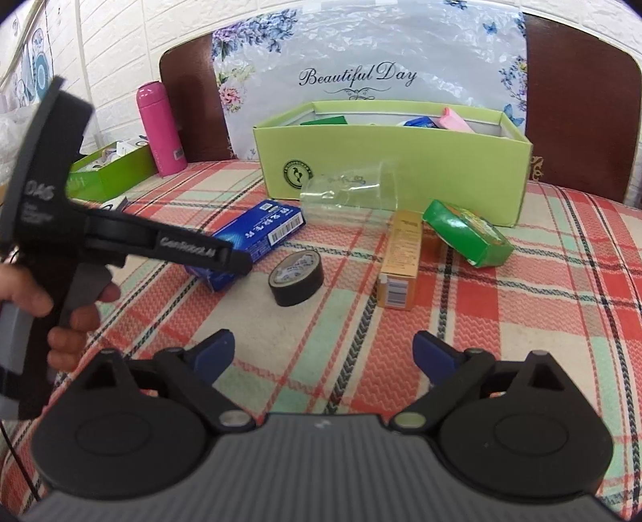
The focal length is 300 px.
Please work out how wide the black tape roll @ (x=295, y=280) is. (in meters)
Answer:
0.040 meters.
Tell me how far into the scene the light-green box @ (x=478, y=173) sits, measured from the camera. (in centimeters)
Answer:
23.1 centimeters.
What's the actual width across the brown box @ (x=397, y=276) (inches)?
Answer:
0.9 inches.
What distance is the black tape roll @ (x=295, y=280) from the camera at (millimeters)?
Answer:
206 millimeters.
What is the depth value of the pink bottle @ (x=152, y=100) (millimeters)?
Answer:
433 millimeters.
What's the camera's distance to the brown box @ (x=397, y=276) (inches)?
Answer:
7.1 inches.
